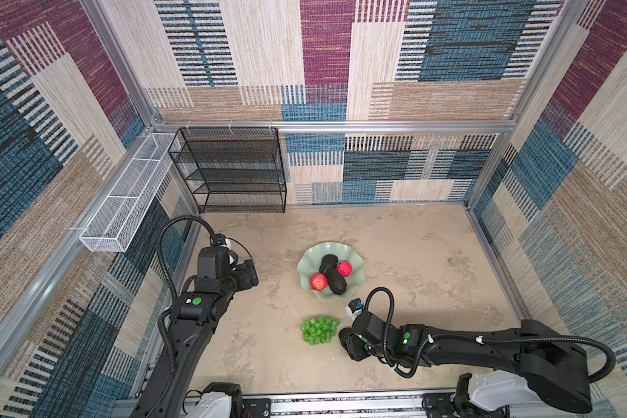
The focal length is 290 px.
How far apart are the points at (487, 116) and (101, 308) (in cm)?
129.7
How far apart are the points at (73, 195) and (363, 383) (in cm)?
86.5
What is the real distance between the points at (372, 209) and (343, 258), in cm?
32.1
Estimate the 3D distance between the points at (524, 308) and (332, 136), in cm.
87.9
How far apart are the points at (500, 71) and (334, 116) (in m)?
0.51
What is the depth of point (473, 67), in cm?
84.7
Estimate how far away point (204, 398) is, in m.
0.62
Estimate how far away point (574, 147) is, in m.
0.75
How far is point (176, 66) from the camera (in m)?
0.82
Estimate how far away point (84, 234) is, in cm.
64.4
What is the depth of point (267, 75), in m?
0.85
